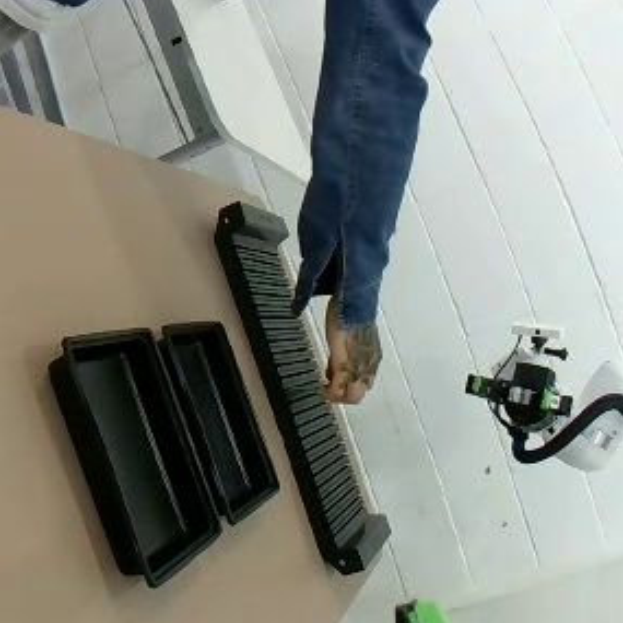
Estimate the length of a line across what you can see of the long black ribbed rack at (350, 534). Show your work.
Real size ≈ 47.9 cm
Opposite edges: (239, 205), (363, 566)
Size in pixels = √((363 − 239)² + (566 − 205)²) = 382 px
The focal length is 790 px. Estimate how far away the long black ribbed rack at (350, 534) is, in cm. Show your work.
Depth = focal length × real size / size in pixels = 790 × 47.9 / 382 = 99.1 cm
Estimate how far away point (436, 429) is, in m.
2.07
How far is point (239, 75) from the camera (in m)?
1.46
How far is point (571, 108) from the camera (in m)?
1.81
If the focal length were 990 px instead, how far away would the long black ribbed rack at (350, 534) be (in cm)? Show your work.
Depth = focal length × real size / size in pixels = 990 × 47.9 / 382 = 124.1 cm
